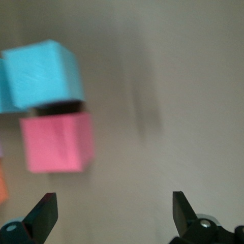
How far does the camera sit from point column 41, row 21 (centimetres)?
I'd estimate 26.8 cm.
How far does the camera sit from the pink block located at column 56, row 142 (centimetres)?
I'd estimate 21.6 cm.
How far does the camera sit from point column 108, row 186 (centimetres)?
I'd estimate 27.6 cm.
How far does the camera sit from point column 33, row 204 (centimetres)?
I'd estimate 29.1 cm.
